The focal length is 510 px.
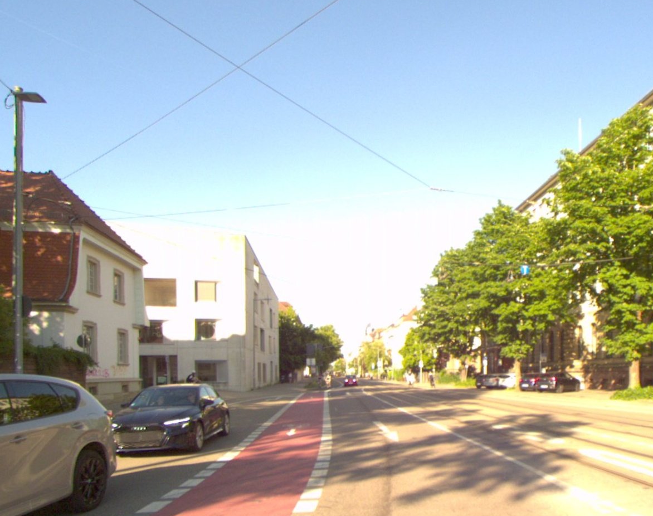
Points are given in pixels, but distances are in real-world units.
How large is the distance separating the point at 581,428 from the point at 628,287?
1466 cm

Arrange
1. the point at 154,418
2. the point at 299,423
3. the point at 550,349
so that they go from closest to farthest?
1. the point at 154,418
2. the point at 299,423
3. the point at 550,349

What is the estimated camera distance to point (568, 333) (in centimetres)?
4149

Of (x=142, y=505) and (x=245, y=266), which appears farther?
(x=245, y=266)

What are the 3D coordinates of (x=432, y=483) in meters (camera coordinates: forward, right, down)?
(6.98, 1.58, 3.34)

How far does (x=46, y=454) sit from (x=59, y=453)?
0.63 feet

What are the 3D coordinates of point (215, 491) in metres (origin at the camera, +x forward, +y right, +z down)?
(7.45, -1.66, 3.46)

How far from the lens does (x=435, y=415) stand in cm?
1780

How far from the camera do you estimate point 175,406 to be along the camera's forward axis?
13.4 metres

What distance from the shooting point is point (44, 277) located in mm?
23960

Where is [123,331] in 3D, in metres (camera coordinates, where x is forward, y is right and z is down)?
(29.62, -10.60, 4.20)

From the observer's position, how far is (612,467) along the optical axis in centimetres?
725

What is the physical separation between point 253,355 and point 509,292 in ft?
79.6

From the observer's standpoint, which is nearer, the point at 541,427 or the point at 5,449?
the point at 5,449

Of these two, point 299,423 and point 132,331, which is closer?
point 299,423

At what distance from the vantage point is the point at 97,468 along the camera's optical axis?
6.63 meters

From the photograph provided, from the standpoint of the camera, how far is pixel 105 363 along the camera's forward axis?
27.0 m

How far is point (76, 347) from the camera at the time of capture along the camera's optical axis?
24221 mm

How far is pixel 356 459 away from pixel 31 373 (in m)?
14.1

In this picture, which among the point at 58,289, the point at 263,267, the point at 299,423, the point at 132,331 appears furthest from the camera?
the point at 263,267

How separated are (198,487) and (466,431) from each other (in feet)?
25.8

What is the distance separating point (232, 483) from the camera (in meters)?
7.87

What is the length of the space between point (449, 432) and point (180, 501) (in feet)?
25.8
